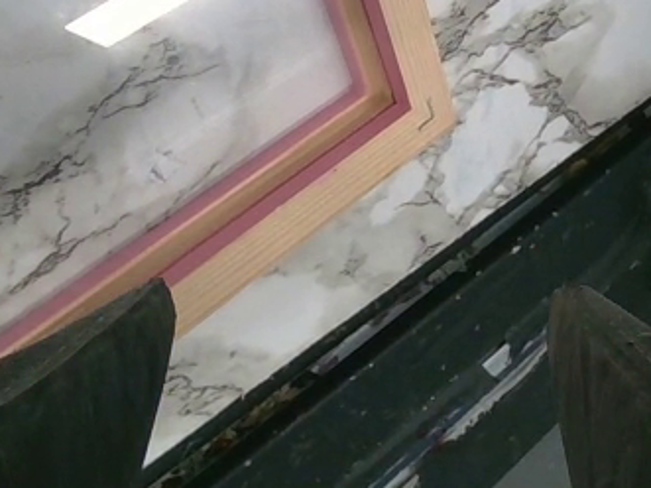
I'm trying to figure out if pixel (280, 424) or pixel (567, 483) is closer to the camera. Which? Pixel (280, 424)
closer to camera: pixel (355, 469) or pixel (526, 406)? Pixel (355, 469)
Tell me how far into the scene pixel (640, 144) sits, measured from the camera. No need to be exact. 14 inches
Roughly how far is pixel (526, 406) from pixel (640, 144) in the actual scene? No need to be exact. 5 inches
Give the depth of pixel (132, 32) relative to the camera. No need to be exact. 8 inches
